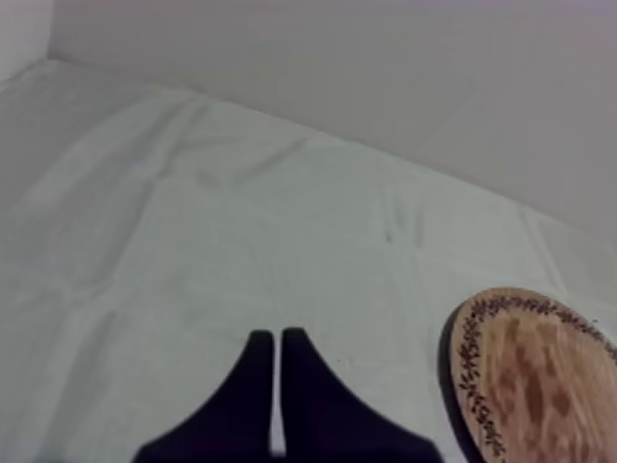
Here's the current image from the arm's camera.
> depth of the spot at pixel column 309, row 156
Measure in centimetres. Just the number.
59.7
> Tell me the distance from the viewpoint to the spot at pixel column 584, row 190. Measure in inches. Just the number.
26.5
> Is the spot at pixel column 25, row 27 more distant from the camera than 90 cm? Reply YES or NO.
NO
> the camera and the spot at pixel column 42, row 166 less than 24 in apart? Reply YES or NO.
YES
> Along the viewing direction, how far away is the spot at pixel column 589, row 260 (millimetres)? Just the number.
628
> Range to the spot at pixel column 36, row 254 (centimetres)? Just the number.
34.3
